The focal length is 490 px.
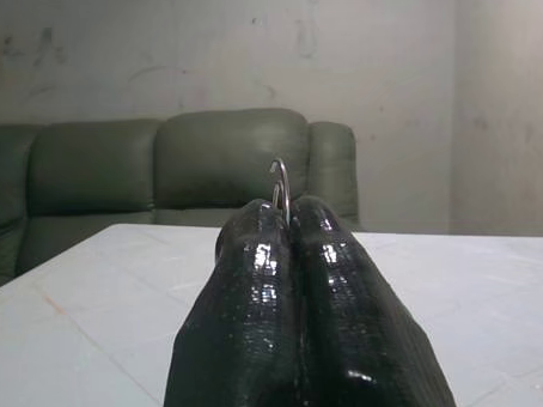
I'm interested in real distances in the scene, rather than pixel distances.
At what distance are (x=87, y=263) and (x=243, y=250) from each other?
0.702 m

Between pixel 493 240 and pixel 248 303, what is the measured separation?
2.713 feet

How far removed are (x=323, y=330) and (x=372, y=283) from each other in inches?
0.44

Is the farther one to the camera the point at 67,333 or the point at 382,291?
the point at 67,333

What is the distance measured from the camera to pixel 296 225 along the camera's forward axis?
3.47 inches

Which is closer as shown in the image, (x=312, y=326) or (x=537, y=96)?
(x=312, y=326)

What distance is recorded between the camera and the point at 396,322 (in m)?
0.066

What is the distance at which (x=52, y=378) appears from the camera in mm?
397

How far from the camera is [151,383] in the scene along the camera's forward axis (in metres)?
0.391

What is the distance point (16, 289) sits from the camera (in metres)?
0.598

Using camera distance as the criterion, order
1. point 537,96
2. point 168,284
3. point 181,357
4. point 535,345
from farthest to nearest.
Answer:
point 537,96
point 168,284
point 535,345
point 181,357

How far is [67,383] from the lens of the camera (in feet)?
1.283

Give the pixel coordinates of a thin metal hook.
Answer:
(282, 183)

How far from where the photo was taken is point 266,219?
3.43 inches

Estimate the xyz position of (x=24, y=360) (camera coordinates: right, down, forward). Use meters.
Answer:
(-0.222, 0.141, 0.425)

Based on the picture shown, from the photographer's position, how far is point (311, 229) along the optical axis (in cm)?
8.4

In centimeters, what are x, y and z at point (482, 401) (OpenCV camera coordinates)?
(15.4, 14.5, 36.7)
